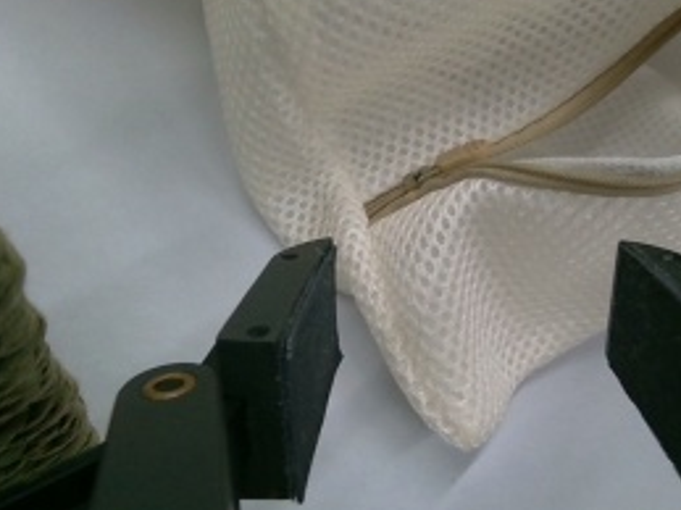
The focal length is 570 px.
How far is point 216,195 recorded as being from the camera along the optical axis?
190 mm

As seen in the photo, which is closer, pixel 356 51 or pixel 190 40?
pixel 356 51

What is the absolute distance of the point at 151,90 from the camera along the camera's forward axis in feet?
0.669

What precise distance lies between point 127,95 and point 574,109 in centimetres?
14.7

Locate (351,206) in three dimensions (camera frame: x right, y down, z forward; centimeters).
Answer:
(0.4, -1.4, 17.2)

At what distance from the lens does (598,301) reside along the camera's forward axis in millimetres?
175

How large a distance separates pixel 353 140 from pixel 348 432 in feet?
0.284

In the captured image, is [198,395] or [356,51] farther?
[356,51]

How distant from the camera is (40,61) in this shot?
0.200 meters

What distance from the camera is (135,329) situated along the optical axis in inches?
6.48

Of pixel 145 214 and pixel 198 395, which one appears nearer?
pixel 198 395

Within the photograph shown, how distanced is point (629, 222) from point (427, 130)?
0.221 ft

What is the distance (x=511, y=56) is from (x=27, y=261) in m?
0.148

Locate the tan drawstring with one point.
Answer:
[574,185]

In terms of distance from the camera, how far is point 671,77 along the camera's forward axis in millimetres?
194

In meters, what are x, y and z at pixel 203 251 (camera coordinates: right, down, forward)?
(-0.040, -0.001, 0.180)

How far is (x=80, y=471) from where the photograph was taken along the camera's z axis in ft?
0.215

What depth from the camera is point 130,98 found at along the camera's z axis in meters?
0.201
